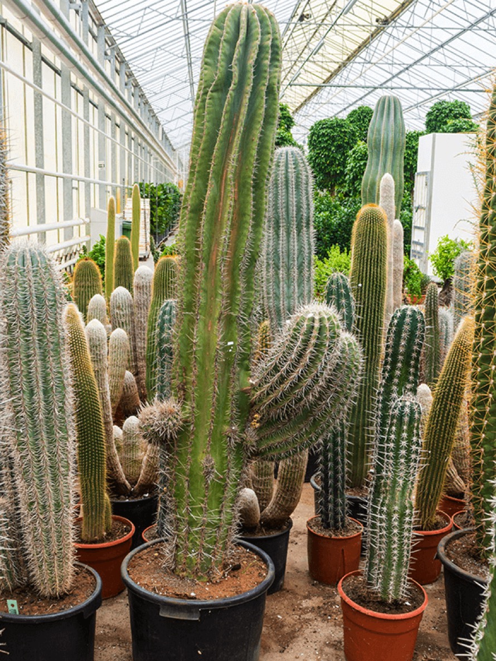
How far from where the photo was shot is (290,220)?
3.76m

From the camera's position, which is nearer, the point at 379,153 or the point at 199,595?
the point at 199,595

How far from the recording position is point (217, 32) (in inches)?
88.9

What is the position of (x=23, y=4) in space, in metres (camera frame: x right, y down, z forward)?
(-1.28, -1.86, 3.81)

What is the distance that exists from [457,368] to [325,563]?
1185mm

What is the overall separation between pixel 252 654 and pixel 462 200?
492 inches

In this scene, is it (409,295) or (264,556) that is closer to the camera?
(264,556)

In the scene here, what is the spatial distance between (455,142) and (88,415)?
1211 cm

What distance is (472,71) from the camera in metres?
21.3

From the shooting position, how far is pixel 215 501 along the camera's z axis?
2.38 meters

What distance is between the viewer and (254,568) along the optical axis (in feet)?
8.34

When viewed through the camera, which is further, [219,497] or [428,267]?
[428,267]

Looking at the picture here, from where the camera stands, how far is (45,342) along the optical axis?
2232mm

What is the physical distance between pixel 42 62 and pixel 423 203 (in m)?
8.43

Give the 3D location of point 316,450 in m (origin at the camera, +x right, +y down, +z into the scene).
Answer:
(0.35, 0.62, 3.46)

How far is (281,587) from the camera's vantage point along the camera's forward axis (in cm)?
335

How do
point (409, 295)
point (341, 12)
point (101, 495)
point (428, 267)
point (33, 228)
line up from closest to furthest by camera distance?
1. point (101, 495)
2. point (33, 228)
3. point (409, 295)
4. point (428, 267)
5. point (341, 12)

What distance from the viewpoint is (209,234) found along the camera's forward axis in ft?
7.45

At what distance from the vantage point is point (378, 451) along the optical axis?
8.89ft

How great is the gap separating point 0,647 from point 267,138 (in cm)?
193

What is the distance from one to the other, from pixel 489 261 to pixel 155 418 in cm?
145

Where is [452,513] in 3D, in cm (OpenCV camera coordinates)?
(120, 107, 392)

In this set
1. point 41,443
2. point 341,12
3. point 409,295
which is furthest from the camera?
point 341,12
